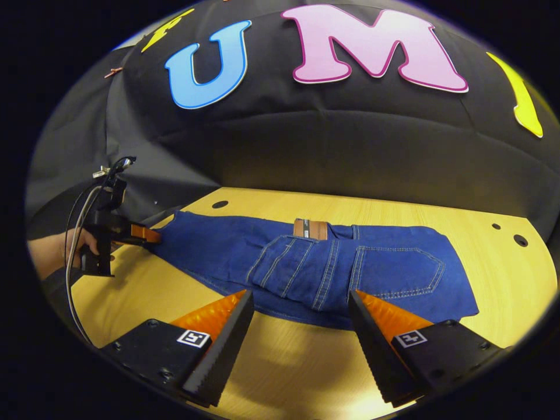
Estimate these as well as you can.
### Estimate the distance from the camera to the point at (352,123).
33.0 centimeters

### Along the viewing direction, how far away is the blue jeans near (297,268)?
24.4 centimeters

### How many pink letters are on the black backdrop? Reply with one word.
One

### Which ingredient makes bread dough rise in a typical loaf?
Yeast

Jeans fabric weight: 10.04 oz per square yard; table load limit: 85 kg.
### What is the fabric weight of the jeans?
10.04 oz per square yard

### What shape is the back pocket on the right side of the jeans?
It is five-sided, with a point at one end.

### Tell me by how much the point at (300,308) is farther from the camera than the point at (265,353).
5.2 centimeters

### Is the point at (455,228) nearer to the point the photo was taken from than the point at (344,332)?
no

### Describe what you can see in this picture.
A folded pair of blue jeans lies on a light wooden table in front of a black cloth backdrop with large colourful letters, while a hand at the left holds another gripper near the jeans.

